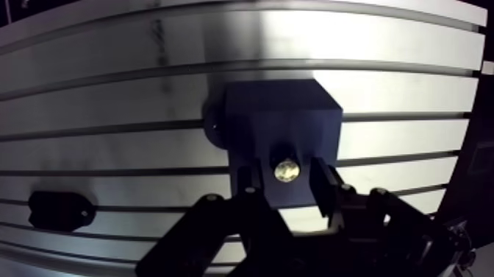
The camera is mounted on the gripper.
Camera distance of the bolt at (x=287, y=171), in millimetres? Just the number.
179
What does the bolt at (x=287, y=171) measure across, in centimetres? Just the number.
1.6
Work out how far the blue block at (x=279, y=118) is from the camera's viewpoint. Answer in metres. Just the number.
0.170
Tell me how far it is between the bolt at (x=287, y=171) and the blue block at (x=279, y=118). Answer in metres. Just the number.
0.035
